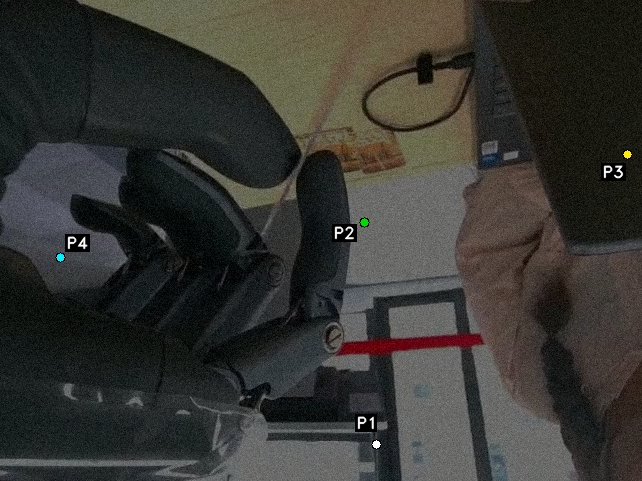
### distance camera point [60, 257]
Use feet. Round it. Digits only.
9

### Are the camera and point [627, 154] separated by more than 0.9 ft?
No.

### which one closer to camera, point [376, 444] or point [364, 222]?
point [364, 222]

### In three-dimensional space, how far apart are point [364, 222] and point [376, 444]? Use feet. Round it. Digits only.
6

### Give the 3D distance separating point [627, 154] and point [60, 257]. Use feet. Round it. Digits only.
10

